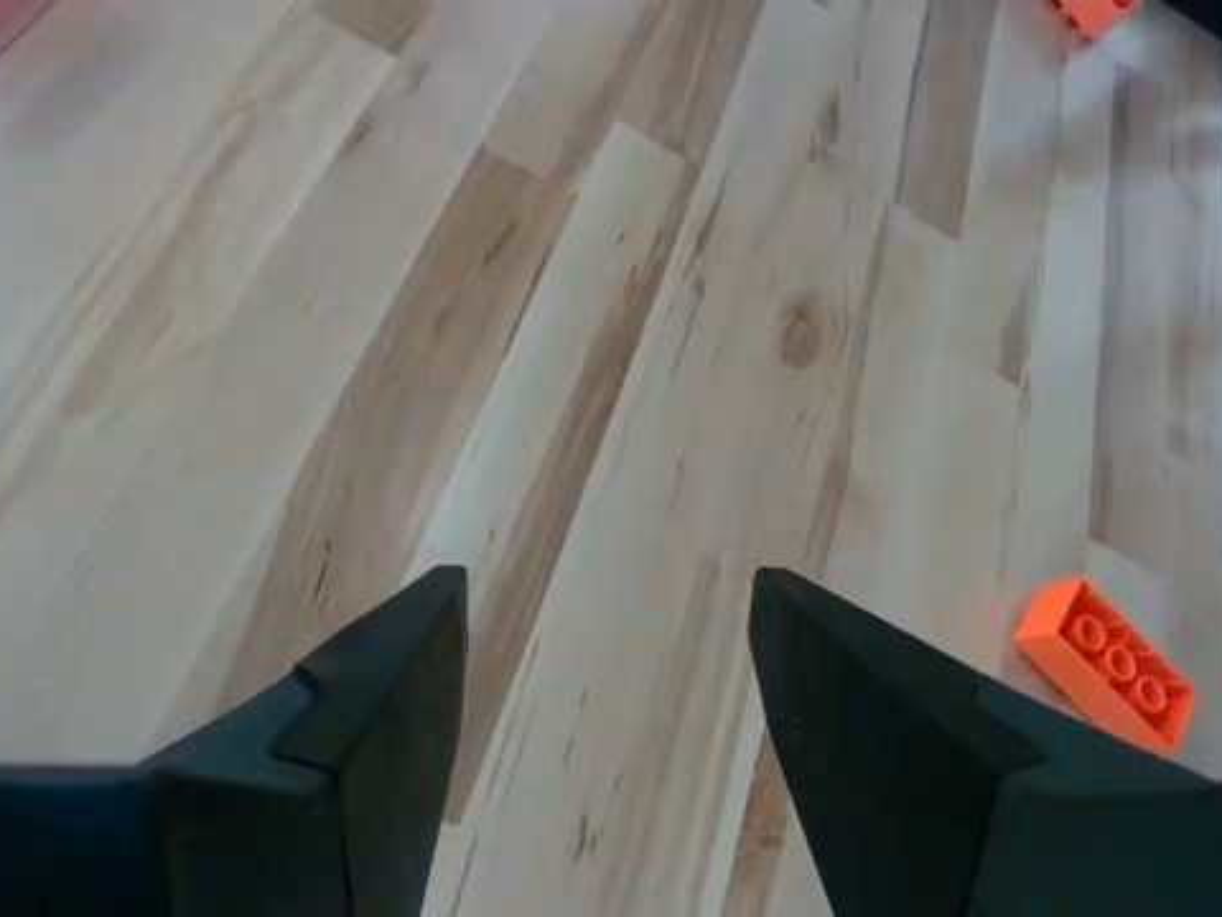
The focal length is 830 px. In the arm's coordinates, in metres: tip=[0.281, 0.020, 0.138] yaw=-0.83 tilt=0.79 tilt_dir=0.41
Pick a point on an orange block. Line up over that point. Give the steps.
Orange block: at (1106, 655)
Where the gripper would land: (426, 715)
Gap right in the image ≈ 0.251 m
Gap up in the image ≈ 0.025 m
Image right, in the arm's axes = (cos(yaw), sin(yaw)) = (cos(-0.83), sin(-0.83)) = (0.675, -0.738)
Image up, in the arm's axes = (-sin(yaw), cos(yaw)) = (0.738, 0.675)
Move = gap right × image right + gap up × image up = 0.251 × (0.675, -0.738) + 0.025 × (0.738, 0.675) = (0.188, -0.168) m
Goal = tip + move = (0.281, 0.020) + (0.188, -0.168) = (0.469, -0.148) m
Length of the move = √(0.188² + (-0.168)²) = 0.252 m
Already lined up (within 0.02 m)? 0.252 ≥ 0.02, so no
